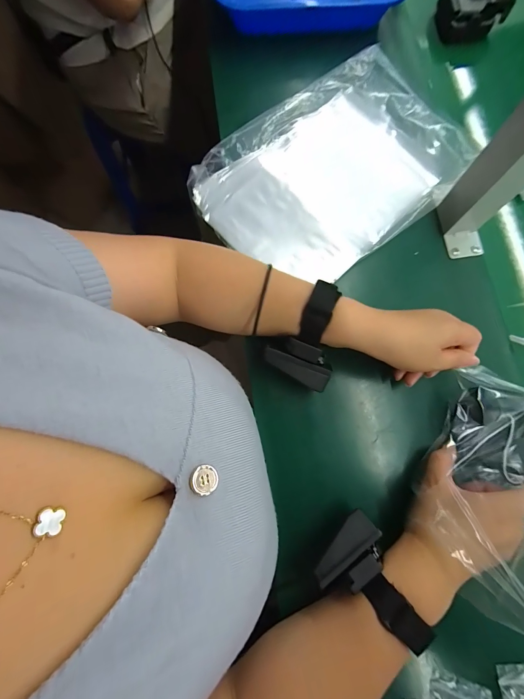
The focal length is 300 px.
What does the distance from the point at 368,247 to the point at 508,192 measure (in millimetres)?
137

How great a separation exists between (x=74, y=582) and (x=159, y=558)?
0.039 m

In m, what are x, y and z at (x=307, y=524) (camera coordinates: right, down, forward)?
(0.045, 0.176, 0.306)

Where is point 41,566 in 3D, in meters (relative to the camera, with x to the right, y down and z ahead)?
(-0.104, 0.102, 0.142)

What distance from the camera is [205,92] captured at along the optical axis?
0.679 meters

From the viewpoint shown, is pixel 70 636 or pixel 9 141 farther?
pixel 9 141

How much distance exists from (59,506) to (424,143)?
0.524 m

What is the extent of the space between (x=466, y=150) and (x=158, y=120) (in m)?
0.658

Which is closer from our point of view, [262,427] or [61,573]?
[61,573]

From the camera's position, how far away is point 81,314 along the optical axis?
7.06 inches

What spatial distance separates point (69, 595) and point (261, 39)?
0.651 m

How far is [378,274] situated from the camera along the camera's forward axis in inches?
14.72

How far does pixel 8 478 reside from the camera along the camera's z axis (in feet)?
0.462

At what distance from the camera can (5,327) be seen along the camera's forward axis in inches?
6.07

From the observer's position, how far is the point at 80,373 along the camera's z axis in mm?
170

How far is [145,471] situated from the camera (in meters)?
0.188

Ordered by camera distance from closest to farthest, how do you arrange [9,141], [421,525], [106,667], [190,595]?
[106,667] < [190,595] < [421,525] < [9,141]

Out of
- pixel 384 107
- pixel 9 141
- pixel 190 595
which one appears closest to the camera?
pixel 190 595

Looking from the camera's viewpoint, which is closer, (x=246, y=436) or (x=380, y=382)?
(x=246, y=436)

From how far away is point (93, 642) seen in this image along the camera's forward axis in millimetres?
136

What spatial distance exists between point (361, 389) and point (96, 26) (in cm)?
80.0

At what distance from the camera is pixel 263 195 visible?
376 mm

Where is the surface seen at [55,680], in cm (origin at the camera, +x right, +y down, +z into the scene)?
(-8.5, 13.5, 12.4)
